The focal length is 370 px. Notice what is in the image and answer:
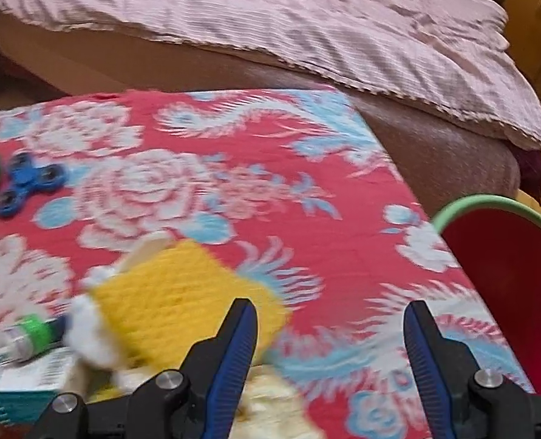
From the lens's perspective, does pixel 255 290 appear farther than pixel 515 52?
No

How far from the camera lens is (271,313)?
18.9 cm

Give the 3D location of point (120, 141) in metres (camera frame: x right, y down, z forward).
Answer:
(-0.143, -0.071, 0.326)

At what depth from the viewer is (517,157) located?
2.016ft

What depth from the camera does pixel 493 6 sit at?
1.42 meters

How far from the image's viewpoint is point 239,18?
739 millimetres

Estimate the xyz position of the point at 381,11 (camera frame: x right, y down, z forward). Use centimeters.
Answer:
(29.7, -60.1, 91.5)

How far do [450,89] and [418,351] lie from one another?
2.139 ft

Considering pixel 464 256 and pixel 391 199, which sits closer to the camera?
pixel 391 199

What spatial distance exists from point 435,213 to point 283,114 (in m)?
0.44

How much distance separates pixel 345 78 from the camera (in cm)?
65.7

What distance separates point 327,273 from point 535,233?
283 mm

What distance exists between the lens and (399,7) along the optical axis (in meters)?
0.93

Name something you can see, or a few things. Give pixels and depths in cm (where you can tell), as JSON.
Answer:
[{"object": "red flowered cloth", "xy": [243, 200], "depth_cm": 29.3}, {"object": "green band", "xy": [36, 335]}]

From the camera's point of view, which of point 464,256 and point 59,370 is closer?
point 59,370

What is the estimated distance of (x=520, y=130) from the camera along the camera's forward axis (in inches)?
21.92

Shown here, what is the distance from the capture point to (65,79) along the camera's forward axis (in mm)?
1001
